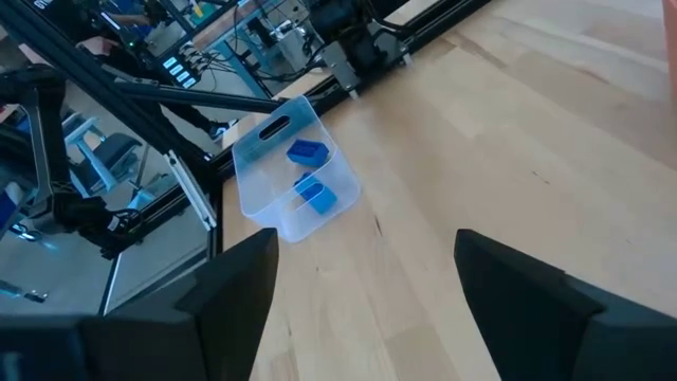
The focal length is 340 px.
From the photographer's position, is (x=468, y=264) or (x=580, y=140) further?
(x=580, y=140)

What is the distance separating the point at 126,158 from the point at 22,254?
2.228 metres

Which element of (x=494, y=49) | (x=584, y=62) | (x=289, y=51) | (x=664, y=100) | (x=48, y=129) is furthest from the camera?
(x=289, y=51)

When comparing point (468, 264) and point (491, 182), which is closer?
point (468, 264)

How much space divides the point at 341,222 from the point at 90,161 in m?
2.301

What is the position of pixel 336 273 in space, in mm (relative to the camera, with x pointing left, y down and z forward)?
(0, 96, 385)

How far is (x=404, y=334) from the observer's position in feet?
1.001

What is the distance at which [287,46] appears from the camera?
9.341ft

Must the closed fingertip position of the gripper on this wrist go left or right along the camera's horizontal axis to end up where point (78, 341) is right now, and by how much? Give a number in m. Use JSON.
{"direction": "left", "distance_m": 0.037}

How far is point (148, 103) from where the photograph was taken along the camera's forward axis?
54.7cm

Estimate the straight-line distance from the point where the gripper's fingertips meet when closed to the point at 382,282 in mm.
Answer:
254

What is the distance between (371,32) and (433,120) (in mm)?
211

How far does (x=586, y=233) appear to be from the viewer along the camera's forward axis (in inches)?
11.03

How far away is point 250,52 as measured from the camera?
8.593 feet

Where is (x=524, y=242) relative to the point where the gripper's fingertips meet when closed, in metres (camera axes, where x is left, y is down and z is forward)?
(-0.155, 0.030, 0.192)

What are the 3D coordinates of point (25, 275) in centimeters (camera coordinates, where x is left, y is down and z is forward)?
(279.5, 79.2, 304.4)

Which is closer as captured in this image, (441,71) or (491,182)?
(491,182)

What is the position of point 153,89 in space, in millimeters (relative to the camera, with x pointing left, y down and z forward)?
(279, -149, 518)

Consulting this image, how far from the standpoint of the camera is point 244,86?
1.920m

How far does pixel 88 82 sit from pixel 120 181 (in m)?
2.001

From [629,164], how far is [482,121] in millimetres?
153

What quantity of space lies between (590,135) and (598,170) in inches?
1.72

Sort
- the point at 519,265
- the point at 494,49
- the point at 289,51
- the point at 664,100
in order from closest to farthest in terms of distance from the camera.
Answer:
the point at 519,265 → the point at 664,100 → the point at 494,49 → the point at 289,51

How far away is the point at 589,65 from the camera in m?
0.381

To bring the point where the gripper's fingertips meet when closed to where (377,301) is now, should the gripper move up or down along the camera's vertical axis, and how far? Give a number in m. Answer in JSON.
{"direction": "down", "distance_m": 0.094}

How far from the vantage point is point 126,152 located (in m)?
2.203

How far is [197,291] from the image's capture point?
2.60 inches
